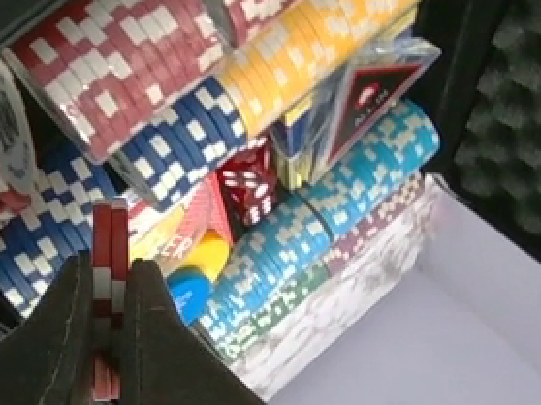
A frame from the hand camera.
Need depth of the point at (63, 82) from the camera. Use a full sentence. The depth at the point at (63, 82) is 14.7 cm.
Estimate the camera's range to the point at (105, 0). Use a full sentence. In camera coordinates, the point at (105, 0) has a depth of 15.1 cm.
Does the gap between the lens and the point at (237, 134) exceed 40 cm? no
